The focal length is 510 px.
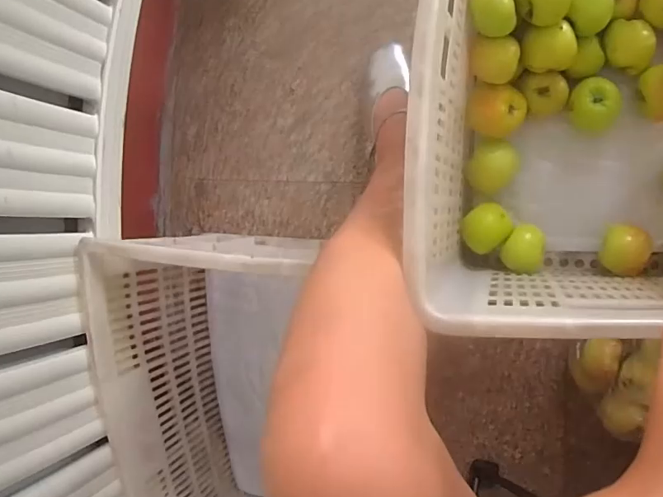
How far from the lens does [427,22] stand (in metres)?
0.370

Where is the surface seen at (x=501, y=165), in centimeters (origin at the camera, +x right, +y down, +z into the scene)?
(20.2, -9.9, 57.2)

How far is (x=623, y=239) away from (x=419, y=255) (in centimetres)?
30.2

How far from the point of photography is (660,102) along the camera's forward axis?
0.483 meters

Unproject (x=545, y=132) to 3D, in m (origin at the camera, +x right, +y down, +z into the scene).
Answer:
(0.254, -0.137, 0.553)

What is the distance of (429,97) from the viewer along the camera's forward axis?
377 mm

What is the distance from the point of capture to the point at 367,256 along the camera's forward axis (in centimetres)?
38.5

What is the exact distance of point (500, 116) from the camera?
1.737 ft

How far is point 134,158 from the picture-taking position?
767 millimetres

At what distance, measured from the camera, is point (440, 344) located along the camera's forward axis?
0.655 m

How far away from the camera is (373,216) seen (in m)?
0.453

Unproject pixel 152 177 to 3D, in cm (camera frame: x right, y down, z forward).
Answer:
(-29.4, -9.5, 78.0)

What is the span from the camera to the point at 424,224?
39.4cm
